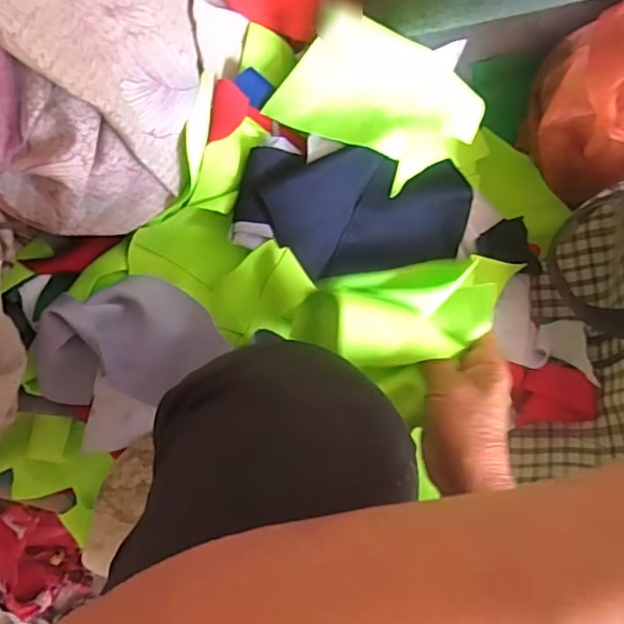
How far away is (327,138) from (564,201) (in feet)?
0.994

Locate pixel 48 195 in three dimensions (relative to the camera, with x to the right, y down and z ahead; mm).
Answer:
(-191, -84, 426)

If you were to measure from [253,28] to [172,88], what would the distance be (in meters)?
0.144

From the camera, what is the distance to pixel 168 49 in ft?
1.386

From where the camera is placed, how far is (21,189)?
42.4cm

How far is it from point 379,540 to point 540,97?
1.845 feet

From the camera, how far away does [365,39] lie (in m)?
0.531

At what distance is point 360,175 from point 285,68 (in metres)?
0.123

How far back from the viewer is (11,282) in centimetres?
48.4

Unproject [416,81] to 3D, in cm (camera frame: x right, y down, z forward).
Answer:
(9.9, -21.8, 55.4)

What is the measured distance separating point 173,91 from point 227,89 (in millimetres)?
85

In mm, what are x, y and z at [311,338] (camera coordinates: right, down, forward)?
(0, 21, 462)

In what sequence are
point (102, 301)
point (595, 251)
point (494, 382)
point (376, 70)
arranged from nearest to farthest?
1. point (494, 382)
2. point (102, 301)
3. point (376, 70)
4. point (595, 251)

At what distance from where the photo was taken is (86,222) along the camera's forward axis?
18.03 inches

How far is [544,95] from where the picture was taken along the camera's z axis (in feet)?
1.980

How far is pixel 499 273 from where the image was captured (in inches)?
23.50

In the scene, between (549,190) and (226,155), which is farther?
(549,190)

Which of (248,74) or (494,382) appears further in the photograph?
(248,74)

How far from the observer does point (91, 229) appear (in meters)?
0.462

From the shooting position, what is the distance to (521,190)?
66.7cm

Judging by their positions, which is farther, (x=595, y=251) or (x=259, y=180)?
(x=595, y=251)

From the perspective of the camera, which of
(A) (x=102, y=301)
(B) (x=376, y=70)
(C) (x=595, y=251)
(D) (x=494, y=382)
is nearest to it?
(D) (x=494, y=382)

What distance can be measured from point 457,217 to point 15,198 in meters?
0.387
